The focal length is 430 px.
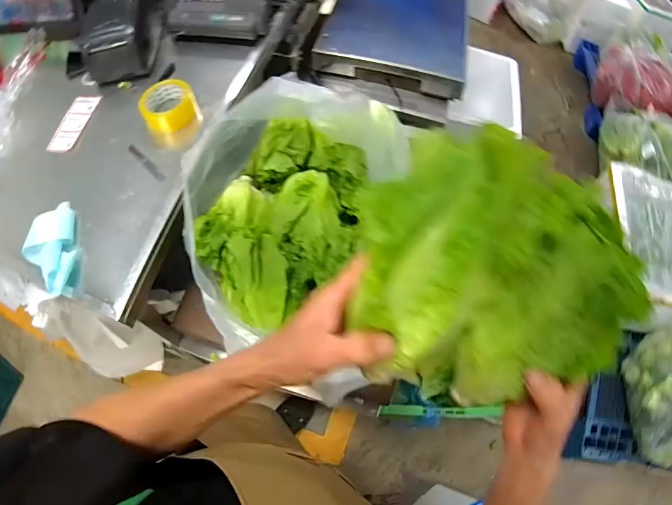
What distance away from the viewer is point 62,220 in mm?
649

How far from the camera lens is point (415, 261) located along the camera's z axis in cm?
27.5

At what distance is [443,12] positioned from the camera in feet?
4.217

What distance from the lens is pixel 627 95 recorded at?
4.690ft

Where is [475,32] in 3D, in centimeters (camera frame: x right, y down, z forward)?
(80.4, -118.5, 205.6)

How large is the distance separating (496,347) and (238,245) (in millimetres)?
406

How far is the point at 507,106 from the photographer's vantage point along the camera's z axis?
4.899 ft

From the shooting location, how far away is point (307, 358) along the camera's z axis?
295 mm

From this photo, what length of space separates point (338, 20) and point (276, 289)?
39.97 inches

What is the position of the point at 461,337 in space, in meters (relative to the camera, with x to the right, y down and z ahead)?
(0.096, 0.064, 0.312)

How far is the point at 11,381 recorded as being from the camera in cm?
120.7

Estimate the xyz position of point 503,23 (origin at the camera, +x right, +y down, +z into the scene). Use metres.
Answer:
(1.009, -1.290, 2.088)

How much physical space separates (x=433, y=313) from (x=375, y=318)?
0.041 metres

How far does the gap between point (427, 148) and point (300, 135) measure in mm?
514

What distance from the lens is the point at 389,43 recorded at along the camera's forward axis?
117.7cm

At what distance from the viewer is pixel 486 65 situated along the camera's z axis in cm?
156.4

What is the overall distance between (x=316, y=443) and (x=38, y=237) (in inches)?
39.84

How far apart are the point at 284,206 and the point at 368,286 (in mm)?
442
